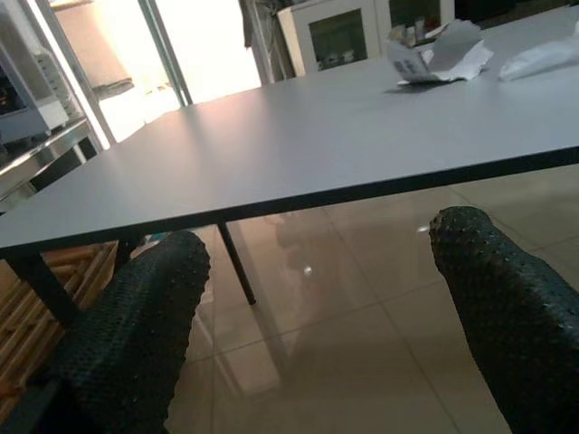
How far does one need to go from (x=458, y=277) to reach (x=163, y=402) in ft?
0.228

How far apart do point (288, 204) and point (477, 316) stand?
0.842ft

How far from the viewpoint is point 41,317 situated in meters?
0.897

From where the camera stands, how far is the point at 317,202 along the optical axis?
0.324 m

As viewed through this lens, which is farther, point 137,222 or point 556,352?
point 137,222

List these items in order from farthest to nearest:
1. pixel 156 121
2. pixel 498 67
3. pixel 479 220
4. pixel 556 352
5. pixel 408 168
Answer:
pixel 156 121 → pixel 498 67 → pixel 408 168 → pixel 479 220 → pixel 556 352

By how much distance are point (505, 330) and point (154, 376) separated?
0.217 feet

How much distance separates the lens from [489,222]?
0.085 m

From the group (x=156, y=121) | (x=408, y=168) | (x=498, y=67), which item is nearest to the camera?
(x=408, y=168)

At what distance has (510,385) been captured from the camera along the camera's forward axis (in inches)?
2.64

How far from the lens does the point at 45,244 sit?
0.381 metres

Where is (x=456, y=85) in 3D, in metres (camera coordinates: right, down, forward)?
(0.214, -0.170, 0.477)

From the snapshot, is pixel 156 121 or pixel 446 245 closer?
pixel 446 245

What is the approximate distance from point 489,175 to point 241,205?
21.1 centimetres

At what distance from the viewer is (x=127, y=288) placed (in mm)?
69

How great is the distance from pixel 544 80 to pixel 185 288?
0.483 meters

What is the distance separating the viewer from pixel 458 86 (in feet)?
1.545

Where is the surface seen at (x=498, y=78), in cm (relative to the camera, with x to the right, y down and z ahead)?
(25.8, -17.3, 45.8)

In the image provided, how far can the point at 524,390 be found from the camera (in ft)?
0.208

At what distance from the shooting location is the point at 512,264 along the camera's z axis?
2.79 inches

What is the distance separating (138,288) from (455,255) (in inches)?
2.77

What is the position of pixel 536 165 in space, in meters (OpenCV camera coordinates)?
(0.191, -0.040, 0.285)
